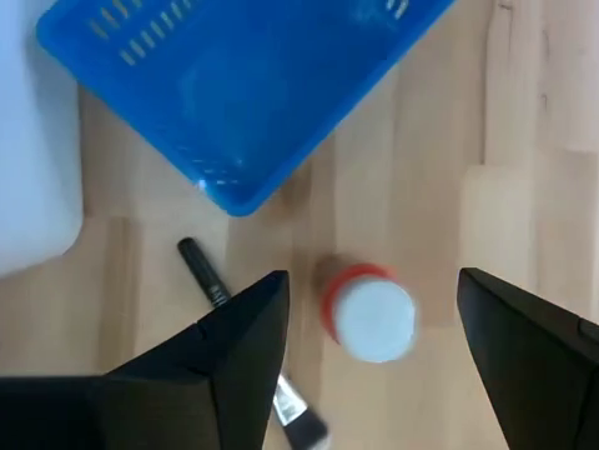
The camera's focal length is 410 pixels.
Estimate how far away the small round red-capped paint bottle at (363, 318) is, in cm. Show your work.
Physical size ≈ 2.8 cm
Endpoints: (338, 343), (400, 284)
Size in pixels = √((400 − 338)² + (343 − 284)²) = 86 px
Depth = focal length × physical size / size in pixels = 410 × 2.8 / 86 = 13.3 cm
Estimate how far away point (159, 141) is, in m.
0.163
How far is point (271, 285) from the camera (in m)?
0.095
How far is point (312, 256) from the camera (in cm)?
22.7
